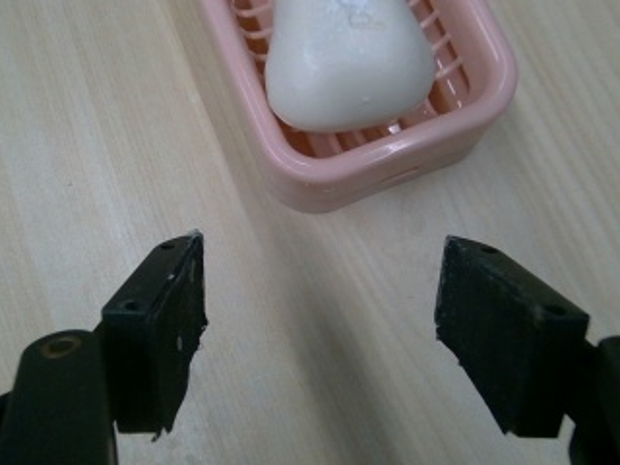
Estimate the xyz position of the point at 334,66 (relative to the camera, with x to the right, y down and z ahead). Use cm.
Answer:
(0.7, -4.6, 11.8)

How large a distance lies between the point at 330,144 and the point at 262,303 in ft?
0.199

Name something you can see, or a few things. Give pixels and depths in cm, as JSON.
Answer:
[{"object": "slotted dish", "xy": [473, 101], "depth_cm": 13.4}, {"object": "soap", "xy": [349, 59], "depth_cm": 11.7}]

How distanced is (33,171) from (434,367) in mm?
168

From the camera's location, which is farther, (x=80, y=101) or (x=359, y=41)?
(x=80, y=101)

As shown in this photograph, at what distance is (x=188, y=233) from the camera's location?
15.5 cm

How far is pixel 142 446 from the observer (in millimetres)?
141

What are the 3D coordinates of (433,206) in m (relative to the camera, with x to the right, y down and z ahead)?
(0.045, -0.010, 0.160)

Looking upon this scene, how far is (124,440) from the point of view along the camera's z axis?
0.135m

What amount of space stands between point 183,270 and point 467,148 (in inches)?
4.39

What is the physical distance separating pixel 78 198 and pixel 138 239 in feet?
0.097

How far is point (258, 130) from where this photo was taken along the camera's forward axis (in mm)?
129

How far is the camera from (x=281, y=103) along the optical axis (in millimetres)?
125

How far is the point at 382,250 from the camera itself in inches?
6.16

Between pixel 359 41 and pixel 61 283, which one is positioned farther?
pixel 61 283

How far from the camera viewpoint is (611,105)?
169 millimetres

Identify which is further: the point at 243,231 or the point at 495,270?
the point at 243,231

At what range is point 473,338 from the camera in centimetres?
8.7
